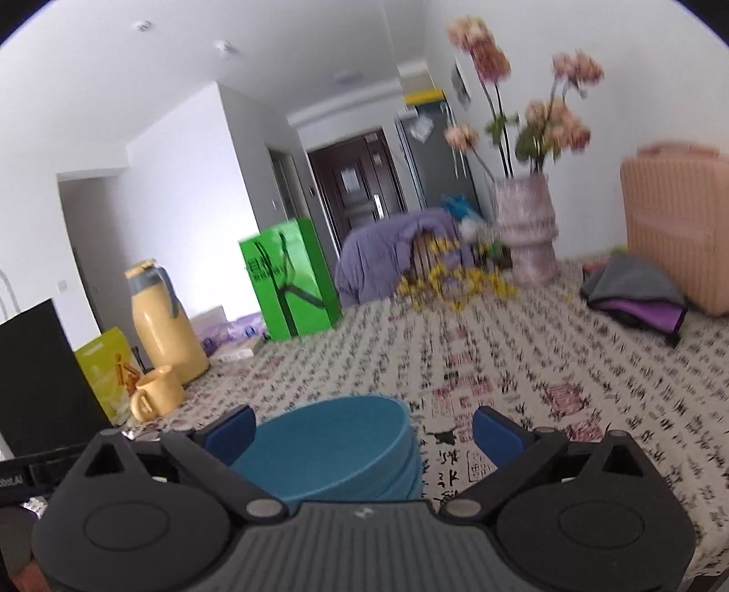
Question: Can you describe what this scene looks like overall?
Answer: A gripper reaches over a long cloth-covered table in a room with white walls and a dark door at the back. The table holds nested bowls, a pitcher, a mug, a bright green bag or box and a tall vase of flowers, among other items. Some cloth or clothing is draped near the far end.

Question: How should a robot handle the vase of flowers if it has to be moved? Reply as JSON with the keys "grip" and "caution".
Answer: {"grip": "hold the body of the vase firmly and keep it upright", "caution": "move slowly, since the tall flowers make it top-heavy"}

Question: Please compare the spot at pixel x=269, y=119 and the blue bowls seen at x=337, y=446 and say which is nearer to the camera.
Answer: The closer one is the blue bowls seen at x=337, y=446.

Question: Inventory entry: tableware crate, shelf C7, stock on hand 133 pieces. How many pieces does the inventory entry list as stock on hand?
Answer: The entry lists 133 pieces in stock.

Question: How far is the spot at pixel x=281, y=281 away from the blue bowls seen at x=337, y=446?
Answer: Looks like 0.59 metres.

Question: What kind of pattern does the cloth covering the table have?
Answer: It has a busy print of small dark and reddish motifs on a pale background.

